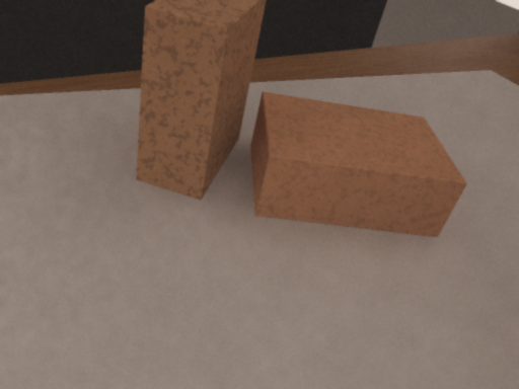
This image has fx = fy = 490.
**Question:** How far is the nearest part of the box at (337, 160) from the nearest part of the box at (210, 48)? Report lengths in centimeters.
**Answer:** 1.0

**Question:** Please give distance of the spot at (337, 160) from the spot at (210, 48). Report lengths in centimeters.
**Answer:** 9.3

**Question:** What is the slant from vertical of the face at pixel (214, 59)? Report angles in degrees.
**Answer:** 0

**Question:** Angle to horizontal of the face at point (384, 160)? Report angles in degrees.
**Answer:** 0

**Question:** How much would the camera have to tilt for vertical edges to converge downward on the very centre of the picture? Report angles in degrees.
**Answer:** 54

